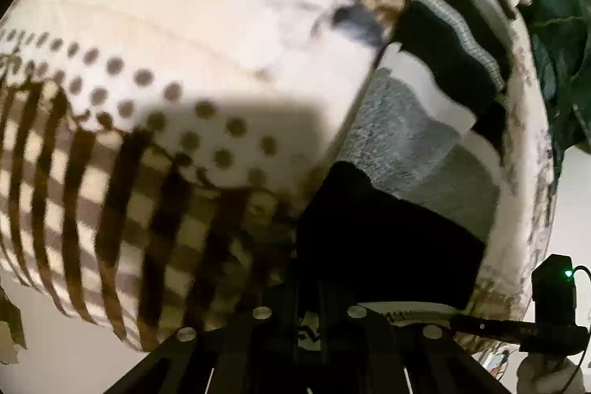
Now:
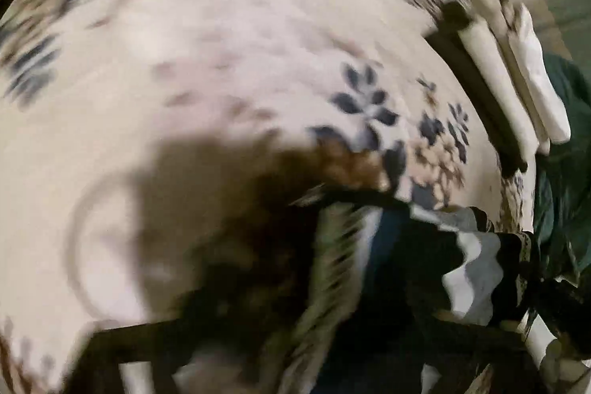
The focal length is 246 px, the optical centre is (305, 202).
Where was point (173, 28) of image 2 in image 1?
out of view
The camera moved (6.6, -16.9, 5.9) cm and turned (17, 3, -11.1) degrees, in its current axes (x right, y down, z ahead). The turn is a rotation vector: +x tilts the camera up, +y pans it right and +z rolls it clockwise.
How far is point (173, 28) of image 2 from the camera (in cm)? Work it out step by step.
In image 1: out of view, so can't triangulate
Depth by eye ≈ 11.7 cm
